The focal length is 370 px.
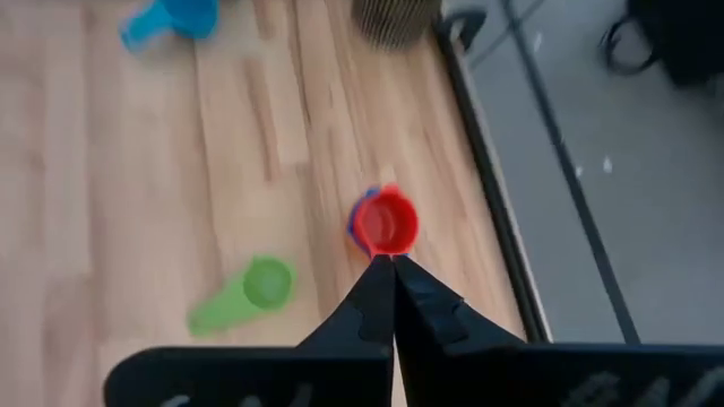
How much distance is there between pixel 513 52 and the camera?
191.7cm

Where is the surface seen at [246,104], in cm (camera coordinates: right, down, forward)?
(-16.1, -14.4, 52.0)

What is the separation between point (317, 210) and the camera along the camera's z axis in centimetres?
49.8

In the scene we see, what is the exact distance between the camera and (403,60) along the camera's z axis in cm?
60.5

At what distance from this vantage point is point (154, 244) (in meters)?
0.440

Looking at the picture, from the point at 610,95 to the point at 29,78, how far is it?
238.7 centimetres

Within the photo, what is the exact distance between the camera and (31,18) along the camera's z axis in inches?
19.11

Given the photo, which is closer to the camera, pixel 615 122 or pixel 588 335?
pixel 588 335

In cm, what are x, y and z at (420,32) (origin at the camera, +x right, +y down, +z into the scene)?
(9.7, -27.9, 58.6)

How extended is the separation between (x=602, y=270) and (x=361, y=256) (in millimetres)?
1598

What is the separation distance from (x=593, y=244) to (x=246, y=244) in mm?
1719

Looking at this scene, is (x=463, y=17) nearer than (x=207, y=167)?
No

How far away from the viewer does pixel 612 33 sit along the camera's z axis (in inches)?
80.79

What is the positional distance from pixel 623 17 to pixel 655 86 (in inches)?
17.27

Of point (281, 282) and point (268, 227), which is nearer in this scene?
point (281, 282)

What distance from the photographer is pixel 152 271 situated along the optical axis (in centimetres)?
43.1

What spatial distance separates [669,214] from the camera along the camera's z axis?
1817 mm

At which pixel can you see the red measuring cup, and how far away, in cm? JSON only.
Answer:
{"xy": [388, 222], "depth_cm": 46.6}
